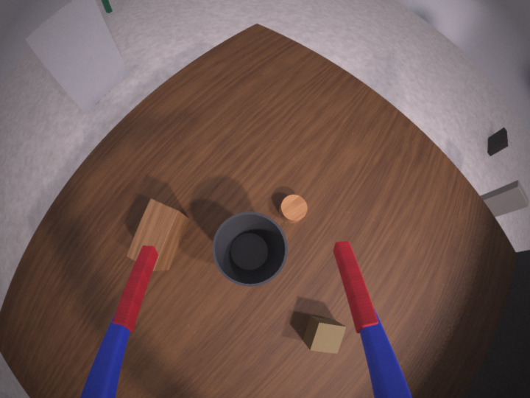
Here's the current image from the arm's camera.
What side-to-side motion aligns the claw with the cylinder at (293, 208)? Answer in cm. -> Around 5.5 centimetres right.
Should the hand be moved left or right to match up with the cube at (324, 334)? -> Right!
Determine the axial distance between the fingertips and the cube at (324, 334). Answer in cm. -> About 3.1 centimetres.
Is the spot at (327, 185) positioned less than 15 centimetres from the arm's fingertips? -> no
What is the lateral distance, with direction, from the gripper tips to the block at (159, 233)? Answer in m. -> Something like 0.116 metres left.
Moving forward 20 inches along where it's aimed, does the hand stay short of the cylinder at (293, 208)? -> no
